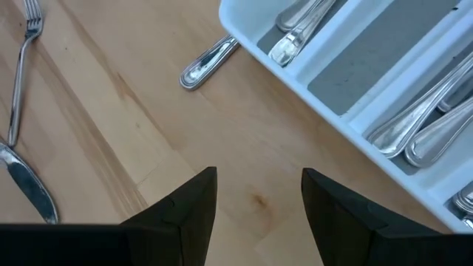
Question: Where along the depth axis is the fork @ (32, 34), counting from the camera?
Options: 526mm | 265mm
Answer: 265mm

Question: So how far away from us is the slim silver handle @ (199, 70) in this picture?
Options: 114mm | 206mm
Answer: 206mm

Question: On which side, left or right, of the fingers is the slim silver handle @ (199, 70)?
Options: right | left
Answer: left

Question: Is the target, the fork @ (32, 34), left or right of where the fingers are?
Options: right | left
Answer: left

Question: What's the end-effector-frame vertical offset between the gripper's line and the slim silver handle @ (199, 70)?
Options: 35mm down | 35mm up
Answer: 35mm up

